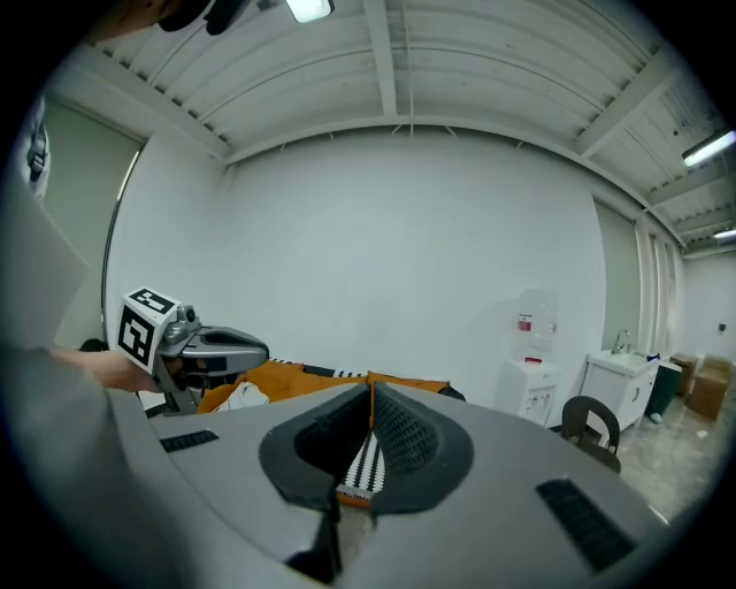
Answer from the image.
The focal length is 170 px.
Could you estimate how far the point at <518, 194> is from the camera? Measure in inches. Estimated at 45.4in.
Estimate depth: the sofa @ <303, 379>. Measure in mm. It's about 1195mm away.
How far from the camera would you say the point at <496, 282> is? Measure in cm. I'd estimate 117.8cm.
